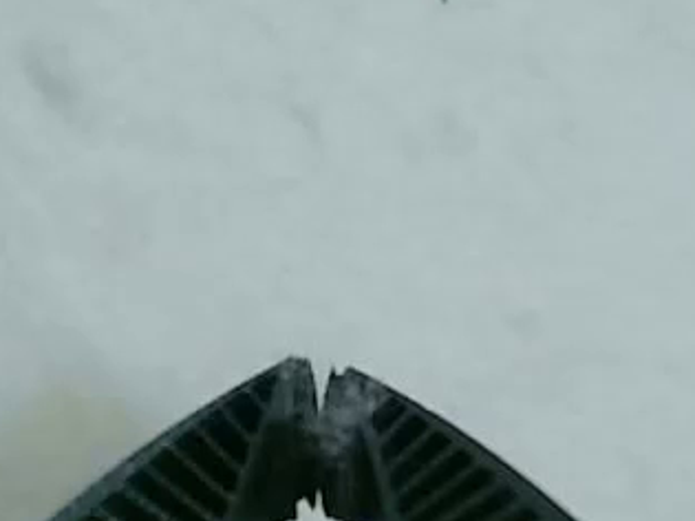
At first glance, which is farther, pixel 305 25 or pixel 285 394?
pixel 305 25

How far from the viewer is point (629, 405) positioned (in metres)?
0.161

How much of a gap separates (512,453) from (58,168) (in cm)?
8.2

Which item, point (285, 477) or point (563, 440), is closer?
point (285, 477)

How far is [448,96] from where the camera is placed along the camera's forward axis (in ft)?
0.548

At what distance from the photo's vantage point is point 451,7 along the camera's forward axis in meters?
0.171

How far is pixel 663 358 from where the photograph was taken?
164mm

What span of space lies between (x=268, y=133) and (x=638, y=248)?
65mm

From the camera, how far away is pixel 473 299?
16.0cm

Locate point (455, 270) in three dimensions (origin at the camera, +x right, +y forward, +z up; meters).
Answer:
(0.017, 0.160, -0.002)

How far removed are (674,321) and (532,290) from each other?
0.025m

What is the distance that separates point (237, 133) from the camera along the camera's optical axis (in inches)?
6.24

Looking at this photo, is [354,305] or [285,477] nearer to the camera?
[285,477]

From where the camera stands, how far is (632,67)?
6.88 inches

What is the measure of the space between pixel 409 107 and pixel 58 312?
0.064 m

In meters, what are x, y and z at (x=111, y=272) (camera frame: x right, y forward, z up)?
(-0.035, 0.150, -0.002)

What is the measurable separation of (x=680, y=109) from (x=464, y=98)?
0.039 meters

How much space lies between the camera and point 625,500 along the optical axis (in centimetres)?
15.7

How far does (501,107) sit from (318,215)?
0.122ft

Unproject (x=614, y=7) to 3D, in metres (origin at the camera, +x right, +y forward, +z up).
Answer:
(0.047, 0.177, 0.045)

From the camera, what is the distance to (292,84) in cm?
16.2
